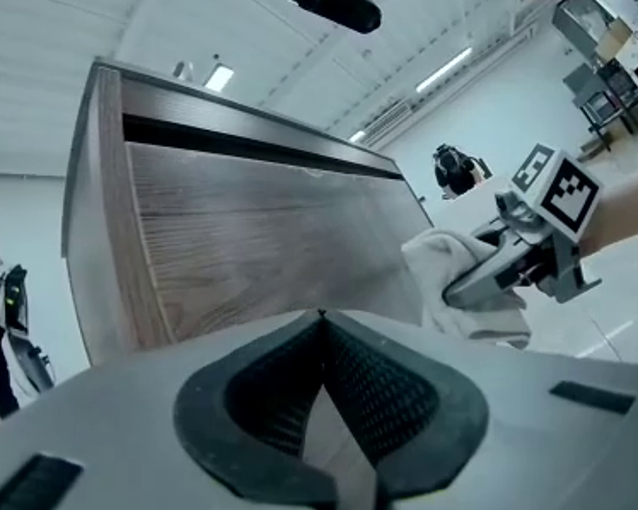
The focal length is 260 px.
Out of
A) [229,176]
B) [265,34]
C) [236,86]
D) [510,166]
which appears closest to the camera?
[229,176]

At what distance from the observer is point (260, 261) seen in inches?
8.78

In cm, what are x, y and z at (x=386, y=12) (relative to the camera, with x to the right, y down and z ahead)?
(87.1, -292.2, 222.6)

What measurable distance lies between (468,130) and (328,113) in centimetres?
271.1

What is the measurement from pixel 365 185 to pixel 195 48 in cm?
271.8

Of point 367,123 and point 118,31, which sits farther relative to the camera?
point 367,123

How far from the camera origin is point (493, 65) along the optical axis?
345.3 centimetres

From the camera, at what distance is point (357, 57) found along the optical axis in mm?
2846

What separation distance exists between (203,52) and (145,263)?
9.753 feet

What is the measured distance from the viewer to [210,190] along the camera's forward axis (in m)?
0.210

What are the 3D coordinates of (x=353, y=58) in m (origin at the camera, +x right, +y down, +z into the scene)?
(0.503, -2.666, 2.860)

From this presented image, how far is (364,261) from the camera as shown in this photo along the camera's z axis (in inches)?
14.13

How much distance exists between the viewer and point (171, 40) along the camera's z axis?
169.7cm

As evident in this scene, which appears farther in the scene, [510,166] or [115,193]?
[510,166]

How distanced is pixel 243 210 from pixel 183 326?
0.382 feet

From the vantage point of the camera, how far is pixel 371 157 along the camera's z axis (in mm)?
615

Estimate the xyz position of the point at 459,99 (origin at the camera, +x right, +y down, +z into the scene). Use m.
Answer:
(2.776, -2.856, 3.994)

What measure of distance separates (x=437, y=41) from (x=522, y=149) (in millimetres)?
2479

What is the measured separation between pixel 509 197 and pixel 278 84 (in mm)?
3533

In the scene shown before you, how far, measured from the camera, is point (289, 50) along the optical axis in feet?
7.891

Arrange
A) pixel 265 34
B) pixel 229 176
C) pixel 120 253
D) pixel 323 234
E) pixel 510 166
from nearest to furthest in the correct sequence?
pixel 120 253 < pixel 229 176 < pixel 323 234 < pixel 265 34 < pixel 510 166

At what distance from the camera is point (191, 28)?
1.673m

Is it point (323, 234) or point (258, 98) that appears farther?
point (258, 98)
